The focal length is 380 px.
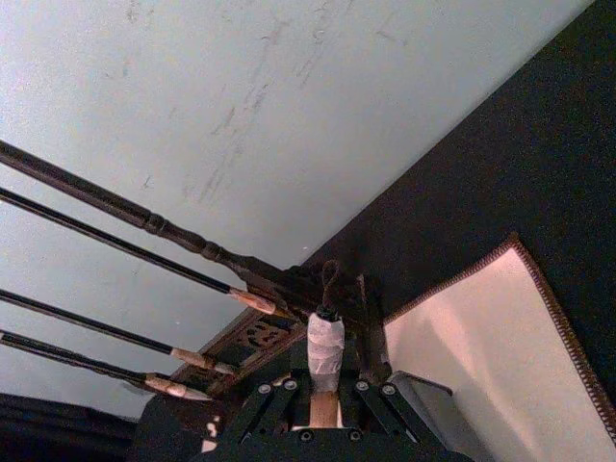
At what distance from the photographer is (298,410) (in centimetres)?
14.4

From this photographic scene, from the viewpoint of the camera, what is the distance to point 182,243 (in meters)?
0.250

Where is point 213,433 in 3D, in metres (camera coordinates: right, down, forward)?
(-0.109, 0.238, 0.443)

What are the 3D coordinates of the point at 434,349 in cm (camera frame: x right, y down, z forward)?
(9.2, 8.5, 27.0)

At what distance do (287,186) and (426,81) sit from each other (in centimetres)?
17.7

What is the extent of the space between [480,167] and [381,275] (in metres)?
0.129

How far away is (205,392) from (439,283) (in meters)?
0.288

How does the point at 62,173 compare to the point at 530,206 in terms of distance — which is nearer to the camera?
the point at 62,173

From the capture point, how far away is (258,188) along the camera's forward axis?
16.83 inches

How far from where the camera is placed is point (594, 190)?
0.736 feet

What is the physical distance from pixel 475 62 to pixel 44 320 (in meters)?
0.742

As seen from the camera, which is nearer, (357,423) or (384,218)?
(357,423)

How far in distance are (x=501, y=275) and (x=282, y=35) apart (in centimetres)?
25.0

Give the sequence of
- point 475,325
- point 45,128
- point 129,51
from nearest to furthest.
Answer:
point 475,325 → point 129,51 → point 45,128

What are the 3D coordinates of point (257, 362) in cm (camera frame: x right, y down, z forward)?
(-4.7, 12.7, 36.7)

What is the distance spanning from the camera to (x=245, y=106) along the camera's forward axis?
1.168ft

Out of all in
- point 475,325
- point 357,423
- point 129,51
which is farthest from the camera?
point 129,51

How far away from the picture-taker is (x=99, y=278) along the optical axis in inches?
21.92

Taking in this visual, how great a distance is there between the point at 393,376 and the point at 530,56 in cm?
28.9

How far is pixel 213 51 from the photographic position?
1.051 ft

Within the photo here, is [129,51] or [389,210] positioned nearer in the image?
[129,51]

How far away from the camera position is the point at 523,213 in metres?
0.259

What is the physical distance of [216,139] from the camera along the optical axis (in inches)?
15.07
